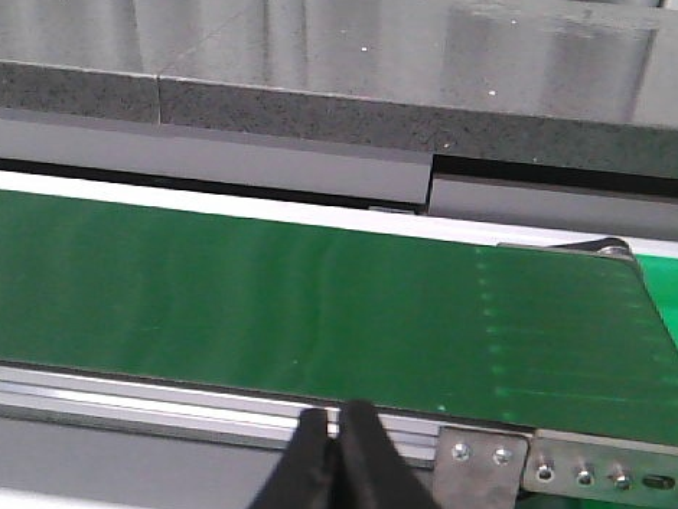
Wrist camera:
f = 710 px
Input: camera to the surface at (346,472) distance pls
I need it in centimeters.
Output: Measured from the camera, the surface at (346,472) is 9.0 cm away.
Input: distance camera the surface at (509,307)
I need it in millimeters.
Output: The surface at (509,307) has a depth from the camera of 346 mm.
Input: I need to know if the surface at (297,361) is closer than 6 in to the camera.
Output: No
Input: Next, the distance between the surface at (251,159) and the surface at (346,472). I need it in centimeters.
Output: Taking depth into account, the surface at (251,159) and the surface at (346,472) are 51.8 cm apart.
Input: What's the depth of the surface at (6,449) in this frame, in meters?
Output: Along the camera's viewing axis, the surface at (6,449) is 0.338 m out.
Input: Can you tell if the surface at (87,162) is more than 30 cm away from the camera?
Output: Yes
